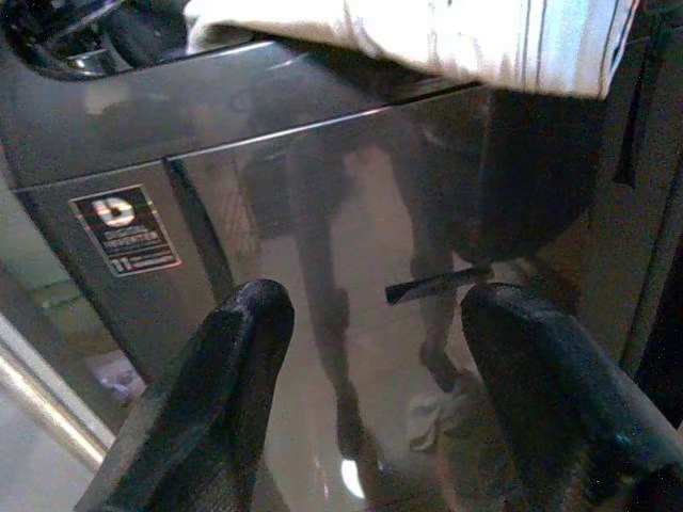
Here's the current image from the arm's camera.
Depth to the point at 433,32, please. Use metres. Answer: Estimated at 0.188 metres.
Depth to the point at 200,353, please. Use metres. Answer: It's roughly 0.069 metres from the lens.
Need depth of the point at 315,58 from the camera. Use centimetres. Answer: The point at 315,58 sits about 23.0 centimetres away.
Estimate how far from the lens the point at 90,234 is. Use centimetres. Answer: It's 26.2 centimetres away.
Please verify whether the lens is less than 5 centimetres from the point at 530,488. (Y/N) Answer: N
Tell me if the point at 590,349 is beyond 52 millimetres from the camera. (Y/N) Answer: Y
